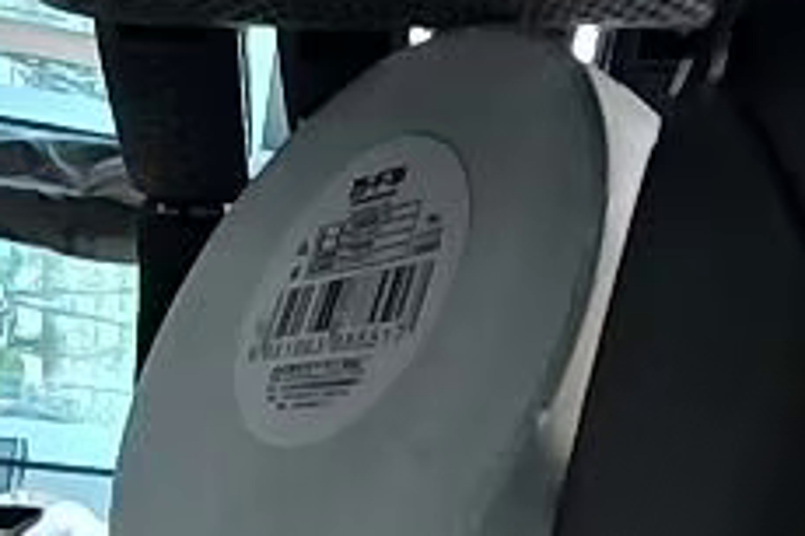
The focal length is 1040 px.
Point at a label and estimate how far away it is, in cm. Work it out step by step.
Location: (348, 303)
Edge pixels: (269, 444), (437, 141)
Apparent span = sqrt((437 - 269)**2 + (444 - 141)**2) = 346 px
True span ~ 3.2 cm
Depth = focal length * true span / apparent span = 1040 * 3.2 / 346 = 9.6 cm
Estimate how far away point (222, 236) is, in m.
0.119
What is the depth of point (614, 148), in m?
0.079
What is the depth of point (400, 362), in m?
0.086
